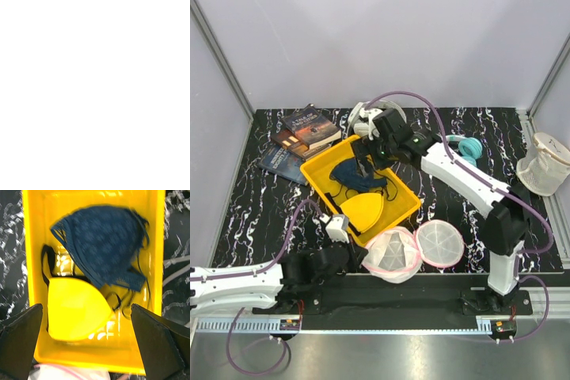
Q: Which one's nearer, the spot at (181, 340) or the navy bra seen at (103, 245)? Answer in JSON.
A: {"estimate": "spot at (181, 340)"}
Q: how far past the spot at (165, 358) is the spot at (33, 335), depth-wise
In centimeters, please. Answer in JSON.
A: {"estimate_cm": 3.7}
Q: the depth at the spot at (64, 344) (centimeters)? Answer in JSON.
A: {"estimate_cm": 36.2}
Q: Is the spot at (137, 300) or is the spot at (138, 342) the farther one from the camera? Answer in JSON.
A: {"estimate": "spot at (137, 300)"}
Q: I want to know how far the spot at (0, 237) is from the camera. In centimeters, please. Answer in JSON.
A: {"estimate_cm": 37.6}
